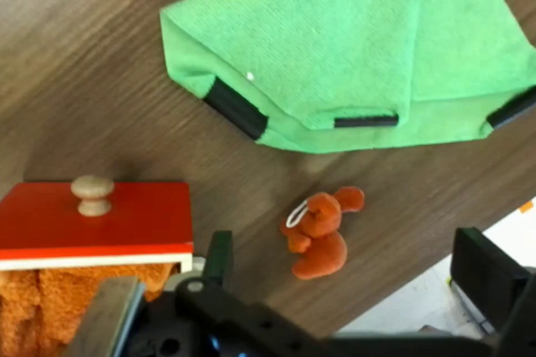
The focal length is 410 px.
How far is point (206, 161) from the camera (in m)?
0.30
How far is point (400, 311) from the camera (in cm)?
132.8
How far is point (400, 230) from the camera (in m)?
0.36
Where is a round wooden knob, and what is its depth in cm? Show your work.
Pixel: (90, 187)
Edges: (92, 175), (92, 216)
Size in pixels = 216 - 175 = 41 px
True size ≈ 2.4 cm
Depth = focal length × true size / size in pixels = 410 × 2.4 / 41 = 24.0 cm
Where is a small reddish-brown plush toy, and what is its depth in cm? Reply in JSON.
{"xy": [316, 241], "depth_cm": 31.6}
